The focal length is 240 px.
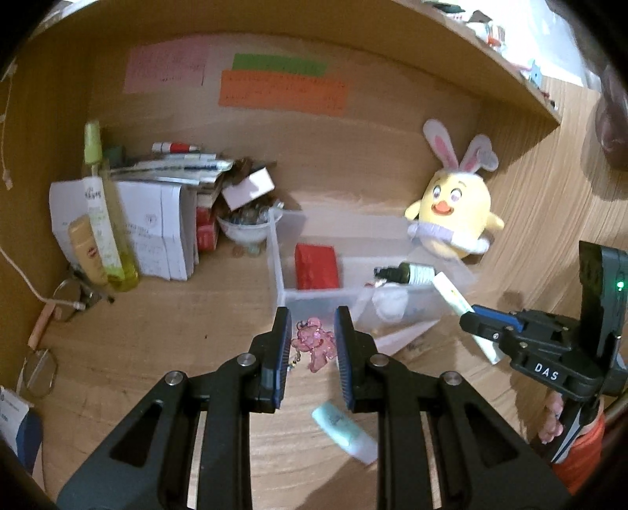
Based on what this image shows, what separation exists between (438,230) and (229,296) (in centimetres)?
35.2

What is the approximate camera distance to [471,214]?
1.197 feet

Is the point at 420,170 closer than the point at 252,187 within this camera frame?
No

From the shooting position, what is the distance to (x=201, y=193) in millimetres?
290

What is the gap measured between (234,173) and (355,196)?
24.9cm

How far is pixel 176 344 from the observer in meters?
0.217

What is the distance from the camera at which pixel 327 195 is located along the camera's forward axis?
0.454m

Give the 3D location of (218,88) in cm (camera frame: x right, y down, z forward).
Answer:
(-15.0, -26.1, 29.4)

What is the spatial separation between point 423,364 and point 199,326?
10.42 inches

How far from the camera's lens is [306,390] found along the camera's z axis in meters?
0.205

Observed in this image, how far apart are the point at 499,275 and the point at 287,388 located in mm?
459

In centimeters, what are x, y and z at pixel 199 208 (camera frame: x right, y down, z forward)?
(-15.5, -6.1, 29.7)

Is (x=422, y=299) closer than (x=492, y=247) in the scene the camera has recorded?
Yes

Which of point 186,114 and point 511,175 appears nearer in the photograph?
point 186,114

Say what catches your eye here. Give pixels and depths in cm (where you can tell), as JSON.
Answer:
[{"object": "box", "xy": [274, 251], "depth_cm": 25.2}, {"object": "mint tube", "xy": [345, 431], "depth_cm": 16.2}, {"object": "bowl", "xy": [247, 232], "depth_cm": 33.9}, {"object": "pink see-through charm", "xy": [314, 346]}, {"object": "yellow-green bottle", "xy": [105, 219]}, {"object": "red packet", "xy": [316, 265], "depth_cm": 32.8}]

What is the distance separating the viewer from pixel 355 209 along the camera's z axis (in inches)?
19.13

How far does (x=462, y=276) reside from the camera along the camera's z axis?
0.292m

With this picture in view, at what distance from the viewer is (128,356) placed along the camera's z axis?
0.185 metres
